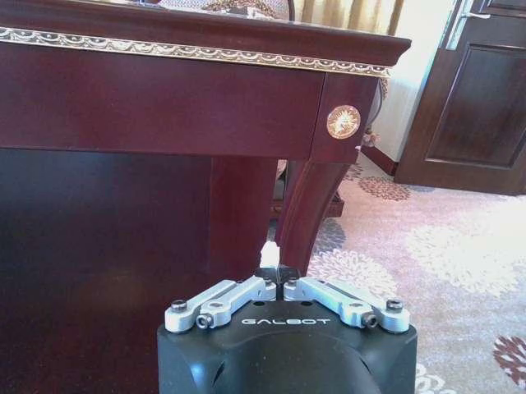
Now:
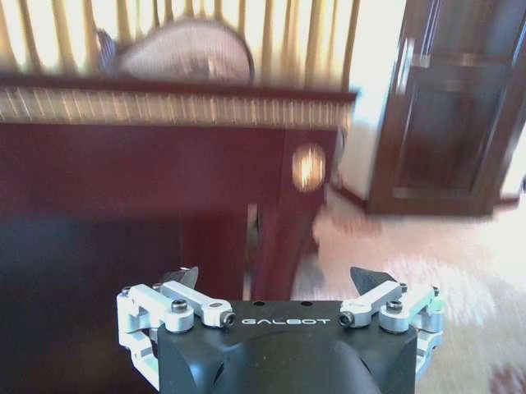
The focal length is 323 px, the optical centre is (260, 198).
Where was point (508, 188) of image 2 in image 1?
out of view
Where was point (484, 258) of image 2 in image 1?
[513, 233]
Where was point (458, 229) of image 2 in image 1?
[490, 201]
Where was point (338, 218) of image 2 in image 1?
[366, 178]
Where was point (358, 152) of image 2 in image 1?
[395, 112]
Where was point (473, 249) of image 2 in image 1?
[503, 222]
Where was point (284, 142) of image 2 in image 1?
[323, 87]
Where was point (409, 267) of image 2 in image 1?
[432, 233]
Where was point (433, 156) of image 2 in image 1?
[476, 122]
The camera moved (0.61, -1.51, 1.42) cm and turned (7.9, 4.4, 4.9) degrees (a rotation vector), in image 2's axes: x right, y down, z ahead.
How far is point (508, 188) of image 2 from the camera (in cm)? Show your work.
Same point in image 1: out of view, so can't triangulate
Depth by eye ≈ 218.5 cm
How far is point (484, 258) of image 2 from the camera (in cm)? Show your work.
Same point in image 1: (513, 233)
Lens distortion: small
Corrected for the turn = (513, 233) rotated by (-7.9, -4.4, -4.9) degrees = (483, 256)
Parallax in y = 256 - 258 = -2 px, too small to triangulate
Depth by eye ≈ 163.2 cm
